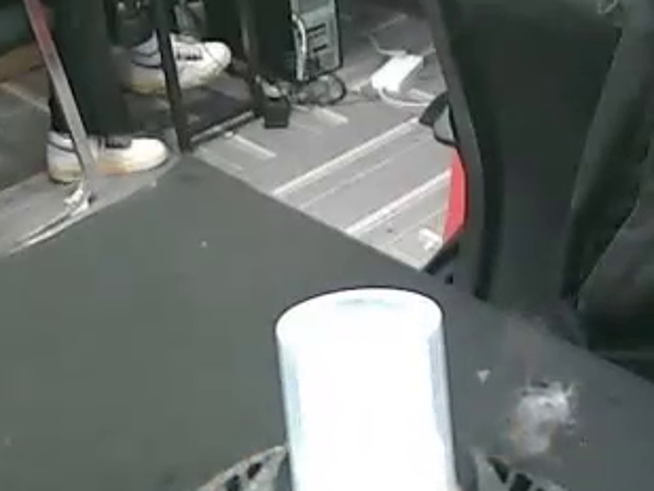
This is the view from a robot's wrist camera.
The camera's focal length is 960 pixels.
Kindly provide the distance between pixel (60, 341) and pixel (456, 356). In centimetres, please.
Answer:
roughly 25.1 cm
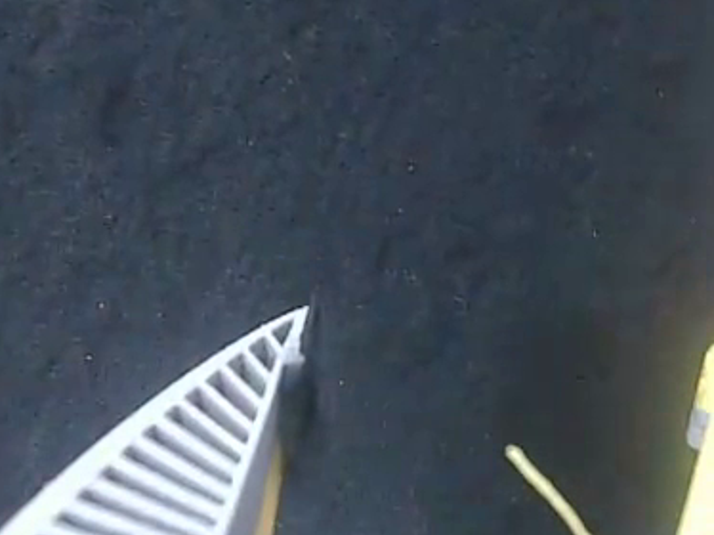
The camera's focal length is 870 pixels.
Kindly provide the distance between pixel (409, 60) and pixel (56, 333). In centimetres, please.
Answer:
roughly 11.9 cm
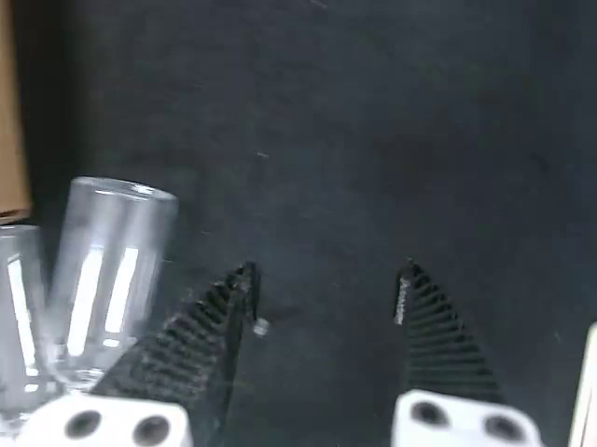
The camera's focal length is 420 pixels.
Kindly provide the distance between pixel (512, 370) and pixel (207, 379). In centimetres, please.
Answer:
roughly 21.7 cm
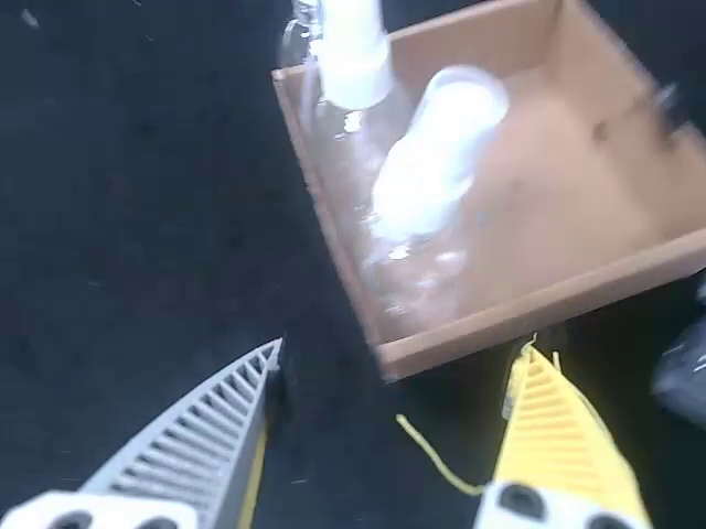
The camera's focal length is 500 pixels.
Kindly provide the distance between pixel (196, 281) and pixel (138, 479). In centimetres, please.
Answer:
roughly 19.5 cm
